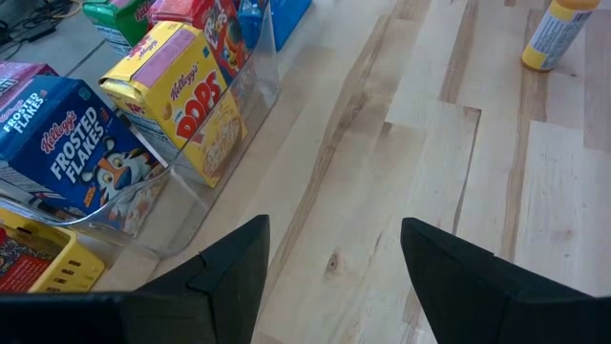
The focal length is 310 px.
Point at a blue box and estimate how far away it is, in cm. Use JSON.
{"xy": [74, 157], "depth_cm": 21.3}
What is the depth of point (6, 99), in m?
0.200
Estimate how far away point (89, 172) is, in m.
0.224
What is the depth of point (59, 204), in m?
0.219
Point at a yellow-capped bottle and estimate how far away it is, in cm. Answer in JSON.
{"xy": [563, 28], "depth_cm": 28.4}
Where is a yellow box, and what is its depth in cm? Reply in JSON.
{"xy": [164, 85], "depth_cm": 20.7}
